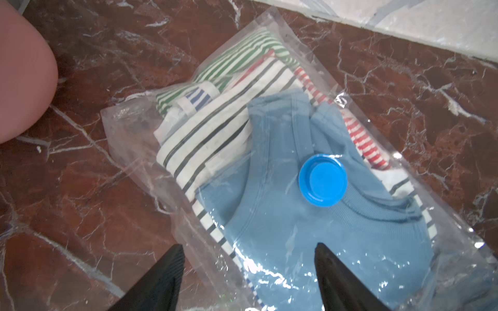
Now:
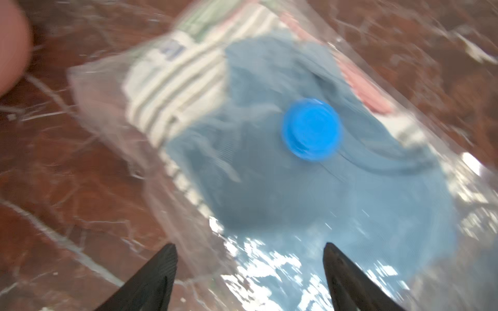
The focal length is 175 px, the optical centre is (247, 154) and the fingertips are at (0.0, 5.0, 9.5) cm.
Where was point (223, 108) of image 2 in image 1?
[248, 158]
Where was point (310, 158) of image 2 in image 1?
[320, 204]
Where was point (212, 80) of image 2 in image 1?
[237, 131]
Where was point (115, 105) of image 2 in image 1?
[143, 145]
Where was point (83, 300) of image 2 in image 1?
out of view
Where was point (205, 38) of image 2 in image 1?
[229, 88]
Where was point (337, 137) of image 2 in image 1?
[343, 188]
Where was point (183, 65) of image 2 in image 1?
[210, 115]
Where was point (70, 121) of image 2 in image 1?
[96, 156]
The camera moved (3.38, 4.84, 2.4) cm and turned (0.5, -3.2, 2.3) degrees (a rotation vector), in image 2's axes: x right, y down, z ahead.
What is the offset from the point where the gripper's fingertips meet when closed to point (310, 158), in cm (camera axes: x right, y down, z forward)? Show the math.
Match in image 1: (320, 204)
Lens distortion: small
Without the rotation = (320, 204) rotated by (-0.5, 3.2, -2.3) degrees = (334, 204)
Disparity in y = 204 − 158 = 46 px
Pixels from centre = 204 − 154 = 50 px
Depth = (focal length × move down − pixels from centre × move ahead) ÷ disparity = (175 × 4.84 − 50 × 2.4) ÷ 46 = (847 − 120) ÷ 46 = 727 ÷ 46 = 15.8 cm
Right of the camera = (x − centre x) × depth ÷ focal length = (310 − 247) × 15.8 ÷ 175 = 5.7 cm
Down from the camera = (y − centre y) × depth ÷ focal length = (158 − 154) × 15.8 ÷ 175 = 0.4 cm
From the fingertips = (right, down, depth) − fingertips = (5.7, 0.4, 15.8) − (0.0, 5.0, 9.5) = (5.7, -4.6, 6.3) cm
If I closed now, would that point be between the fingertips? no
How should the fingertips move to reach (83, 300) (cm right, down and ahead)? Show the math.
Match in image 1: out of view, so can't triangulate
Depth ≈ 17.0 cm
Right of the camera ≈ -16.1 cm
Down from the camera ≈ 13.5 cm
From the fingertips = (right, down, depth) − fingertips = (-16.1, 13.5, 17.0) − (0.0, 5.0, 9.5) = (-16.1, 8.5, 7.5) cm
If I closed now, would that point be between the fingertips? no
